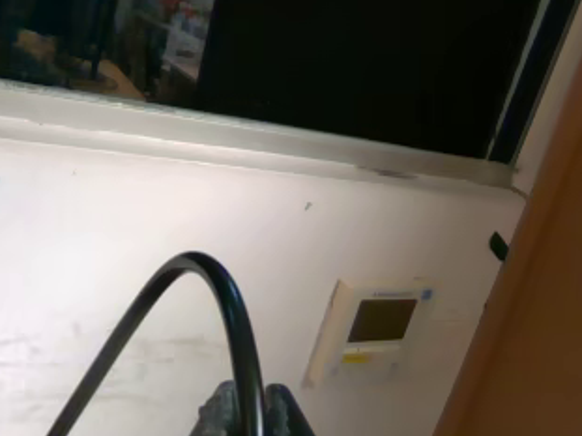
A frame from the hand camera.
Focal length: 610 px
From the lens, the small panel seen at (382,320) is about 67cm away.
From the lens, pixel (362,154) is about 62cm away.
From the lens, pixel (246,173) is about 52cm away.
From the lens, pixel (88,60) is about 47cm away.
